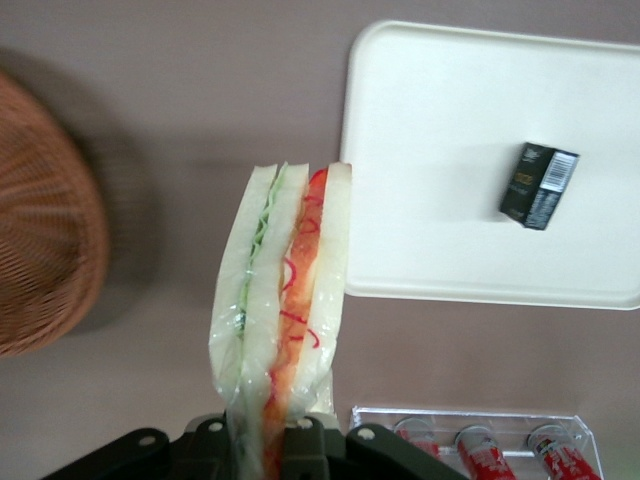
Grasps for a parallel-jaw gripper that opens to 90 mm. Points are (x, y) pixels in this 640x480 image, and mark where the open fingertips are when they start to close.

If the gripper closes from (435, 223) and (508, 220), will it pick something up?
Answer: No

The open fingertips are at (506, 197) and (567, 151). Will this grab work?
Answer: No

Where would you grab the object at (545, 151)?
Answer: [[507, 224], [566, 145]]

